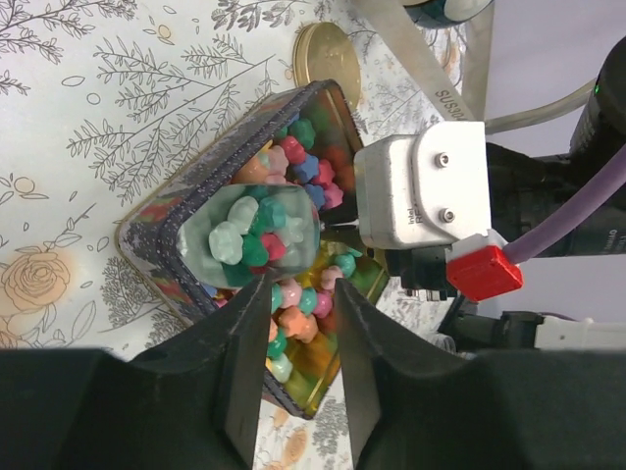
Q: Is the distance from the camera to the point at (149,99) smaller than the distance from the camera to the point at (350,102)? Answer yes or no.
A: yes
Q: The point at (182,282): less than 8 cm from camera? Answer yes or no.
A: no
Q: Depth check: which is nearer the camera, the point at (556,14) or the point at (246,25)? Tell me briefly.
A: The point at (246,25) is nearer the lens.
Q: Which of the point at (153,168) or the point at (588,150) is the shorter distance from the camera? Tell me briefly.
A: The point at (588,150) is closer to the camera.
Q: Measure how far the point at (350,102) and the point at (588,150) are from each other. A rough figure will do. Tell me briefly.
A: That's roughly 23 cm.
